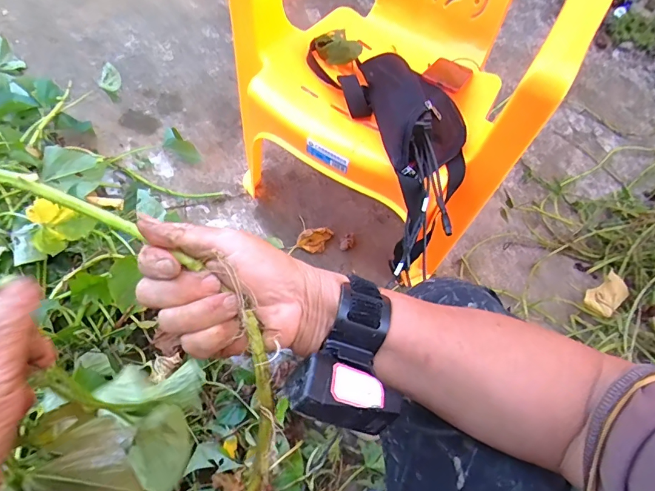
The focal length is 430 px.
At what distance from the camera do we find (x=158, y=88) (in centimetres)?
117.6

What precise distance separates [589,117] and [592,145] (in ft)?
0.389

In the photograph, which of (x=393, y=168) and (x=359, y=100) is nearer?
(x=393, y=168)

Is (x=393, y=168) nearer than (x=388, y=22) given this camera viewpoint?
Yes

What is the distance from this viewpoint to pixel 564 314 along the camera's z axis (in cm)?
89.1

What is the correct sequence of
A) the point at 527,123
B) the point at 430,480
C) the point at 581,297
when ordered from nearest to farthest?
1. the point at 430,480
2. the point at 527,123
3. the point at 581,297

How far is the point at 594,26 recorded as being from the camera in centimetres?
59.1

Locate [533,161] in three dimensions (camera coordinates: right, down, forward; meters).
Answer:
(0.546, -0.223, 1.139)

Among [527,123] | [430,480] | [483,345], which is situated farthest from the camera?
[527,123]

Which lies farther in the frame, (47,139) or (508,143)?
(47,139)

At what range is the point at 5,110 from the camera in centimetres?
89.7

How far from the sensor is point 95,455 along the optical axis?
27.7 cm

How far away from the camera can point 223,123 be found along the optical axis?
44.52 inches

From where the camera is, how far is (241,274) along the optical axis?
10.02 inches

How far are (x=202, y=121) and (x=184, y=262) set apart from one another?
958 millimetres

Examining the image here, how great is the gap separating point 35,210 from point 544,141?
1196 mm

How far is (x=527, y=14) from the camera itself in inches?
59.06

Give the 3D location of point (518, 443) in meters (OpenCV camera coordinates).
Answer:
(0.127, 0.132, 0.287)

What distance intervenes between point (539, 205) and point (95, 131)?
111.4cm

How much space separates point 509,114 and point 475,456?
0.466 metres

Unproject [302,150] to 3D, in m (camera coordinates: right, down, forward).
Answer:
(-0.042, -0.161, 0.727)

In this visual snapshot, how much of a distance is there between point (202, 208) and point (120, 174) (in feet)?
0.709

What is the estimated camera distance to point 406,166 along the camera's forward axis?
616 mm
